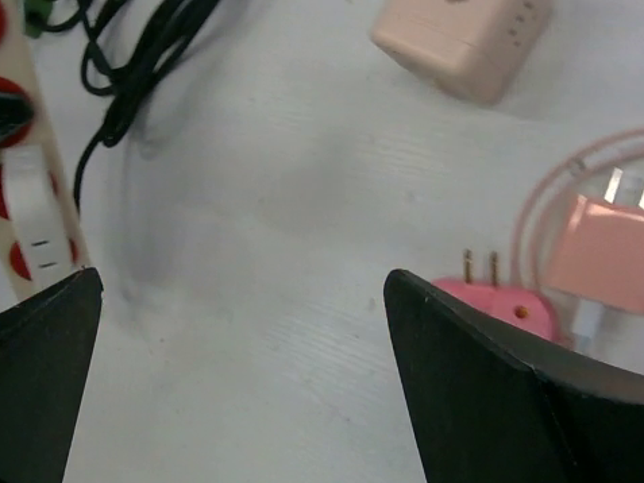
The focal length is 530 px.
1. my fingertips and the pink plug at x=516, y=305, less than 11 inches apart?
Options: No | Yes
Yes
